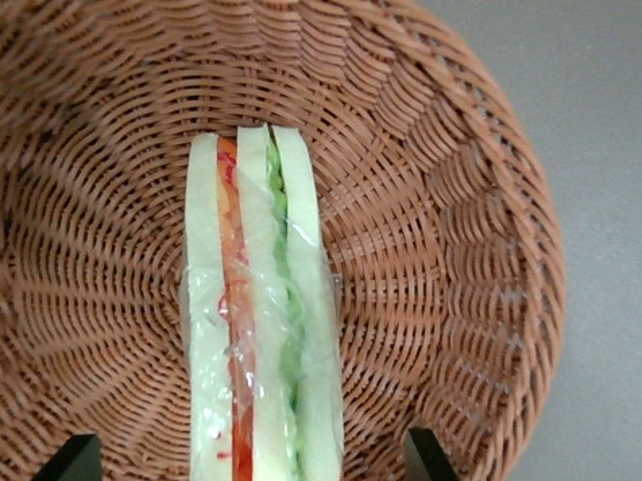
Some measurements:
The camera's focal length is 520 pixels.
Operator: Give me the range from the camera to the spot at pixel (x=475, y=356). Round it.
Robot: 23 cm
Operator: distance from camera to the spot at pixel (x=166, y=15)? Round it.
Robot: 21 cm
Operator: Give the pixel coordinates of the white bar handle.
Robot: No white bar handle visible
